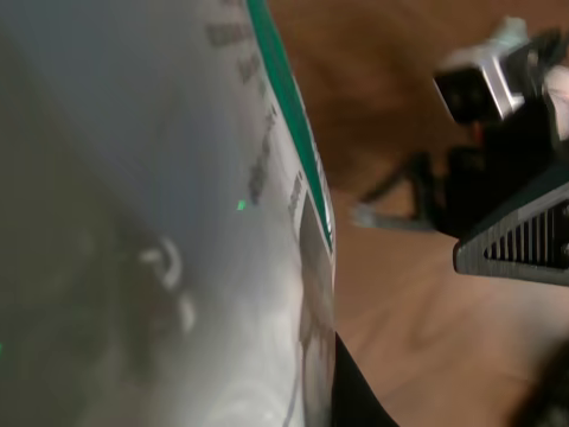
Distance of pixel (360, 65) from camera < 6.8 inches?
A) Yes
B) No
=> B
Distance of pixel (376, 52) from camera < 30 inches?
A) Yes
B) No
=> A
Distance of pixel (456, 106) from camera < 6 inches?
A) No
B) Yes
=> A
